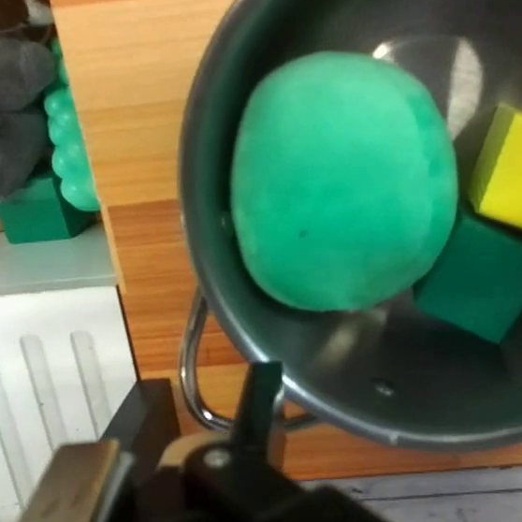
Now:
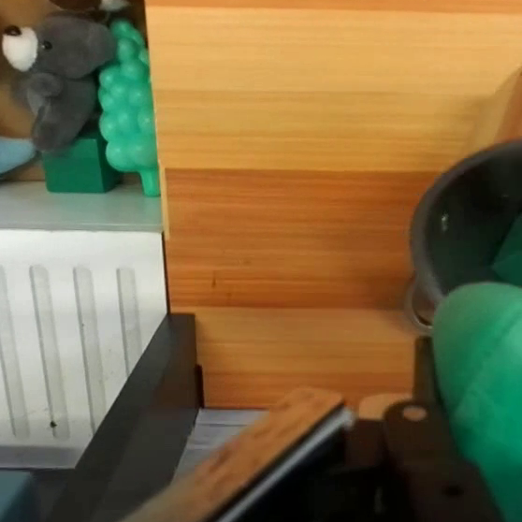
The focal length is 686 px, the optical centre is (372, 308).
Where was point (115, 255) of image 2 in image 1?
[67, 318]
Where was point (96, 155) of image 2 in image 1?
[55, 196]
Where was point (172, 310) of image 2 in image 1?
[142, 376]
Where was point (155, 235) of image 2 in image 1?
[109, 289]
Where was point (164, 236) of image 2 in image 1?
[119, 289]
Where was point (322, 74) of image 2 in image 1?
hidden
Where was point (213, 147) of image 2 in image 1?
[160, 174]
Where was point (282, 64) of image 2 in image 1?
hidden
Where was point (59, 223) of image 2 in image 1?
[1, 285]
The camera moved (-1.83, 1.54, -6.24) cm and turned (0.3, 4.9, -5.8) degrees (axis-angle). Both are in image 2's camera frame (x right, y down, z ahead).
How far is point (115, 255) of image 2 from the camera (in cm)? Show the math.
Match in image 1: (67, 318)
Lens distortion: small
Without the rotation = (67, 318) rotated by (-0.3, -4.9, 5.8) degrees = (-6, 287)
Parallax in x = -6 - 115 = -121 px
Pixels from centre = -6 - 372 = -378 px
Depth = (focal length × move right - pixels from centre × move ahead) / parallax = (686 × (-1.83) - (-378) × (-6.24)) / (-121) = (-1255.38 - 2358.72) / (-121) = -3614.1 / (-121) = 29.9 cm
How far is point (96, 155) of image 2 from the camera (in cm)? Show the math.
Match in image 1: (55, 196)
Lens distortion: small
Without the rotation = (55, 196) rotated by (-0.3, -4.9, 5.8) degrees = (-5, 159)
Parallax in x = -5 - 96 = -101 px
Pixels from centre = -5 - 372 = -377 px
Depth = (focal length × move right - pixels from centre × move ahead) / parallax = (686 × (-1.83) - (-377) × (-6.24)) / (-101) = (-1255.38 - 2352.48) / (-101) = -3607.86 / (-101) = 35.7 cm
